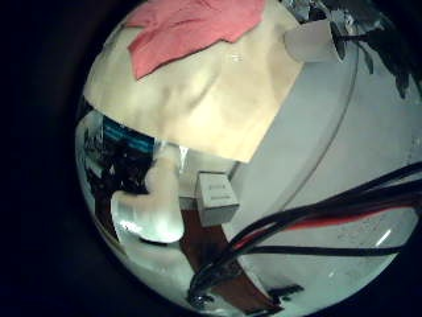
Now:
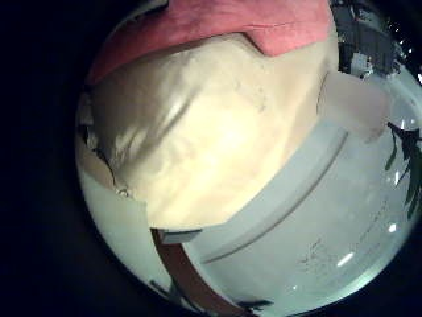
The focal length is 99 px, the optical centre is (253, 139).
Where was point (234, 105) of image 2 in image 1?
[228, 59]
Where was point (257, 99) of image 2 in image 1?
[237, 56]
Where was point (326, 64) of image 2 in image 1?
[280, 27]
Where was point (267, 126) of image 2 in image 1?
[248, 66]
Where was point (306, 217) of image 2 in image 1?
[335, 167]
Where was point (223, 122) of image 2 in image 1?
[226, 66]
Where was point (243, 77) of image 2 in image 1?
[228, 50]
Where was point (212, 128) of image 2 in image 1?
[222, 69]
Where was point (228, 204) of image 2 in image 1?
[246, 128]
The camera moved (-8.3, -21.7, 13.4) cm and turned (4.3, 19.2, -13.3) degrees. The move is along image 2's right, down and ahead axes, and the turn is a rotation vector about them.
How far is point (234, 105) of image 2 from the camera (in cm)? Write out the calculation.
In image 1: (228, 59)
Lens distortion: too large to triangulate
Depth ~ 11.1 cm
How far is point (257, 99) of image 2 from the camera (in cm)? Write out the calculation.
In image 1: (237, 56)
Lens distortion: too large to triangulate
Depth ~ 12.8 cm
